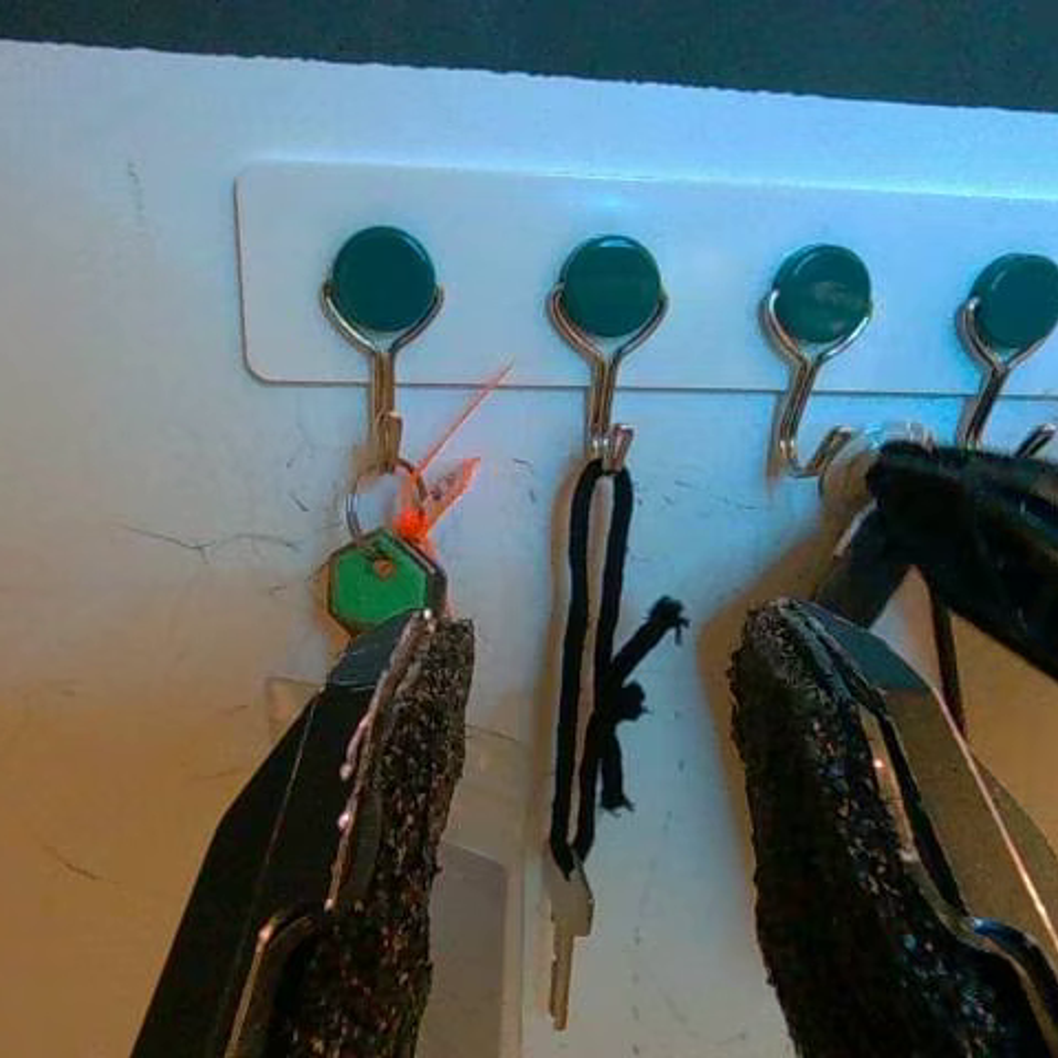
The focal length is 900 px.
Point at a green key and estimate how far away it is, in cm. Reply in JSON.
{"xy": [382, 578], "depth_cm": 13.3}
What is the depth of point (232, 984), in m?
0.06
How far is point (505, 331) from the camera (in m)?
0.13
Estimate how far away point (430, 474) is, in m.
0.14
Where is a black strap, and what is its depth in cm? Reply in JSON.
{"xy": [618, 699], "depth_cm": 15.2}
